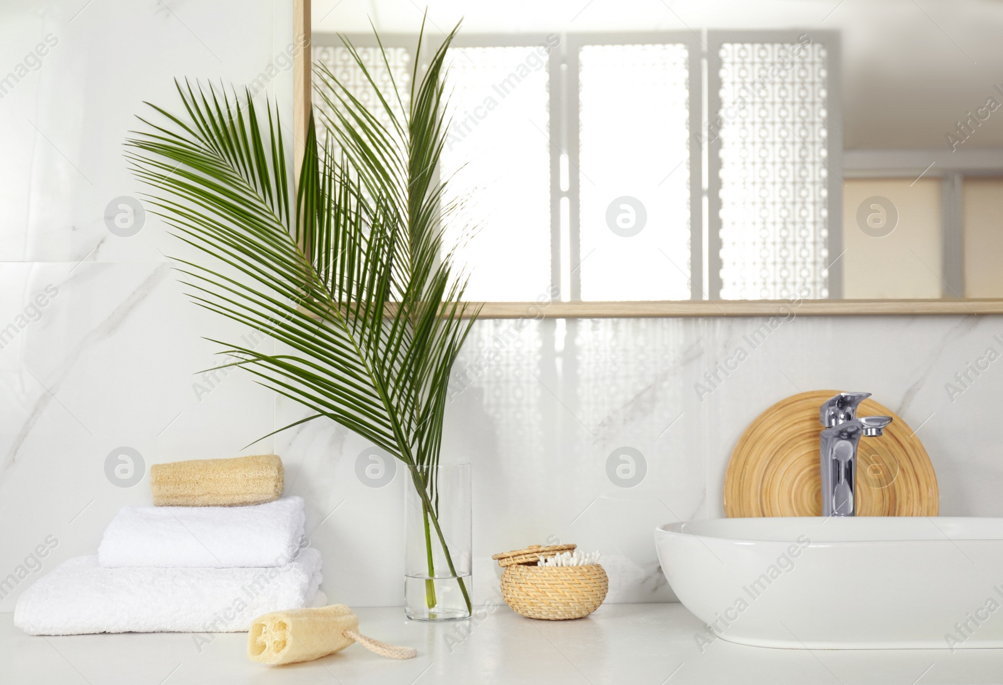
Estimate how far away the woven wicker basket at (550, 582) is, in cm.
101.5
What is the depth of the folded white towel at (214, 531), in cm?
101.8
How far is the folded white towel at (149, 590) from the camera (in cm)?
95.8
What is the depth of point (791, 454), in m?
1.16
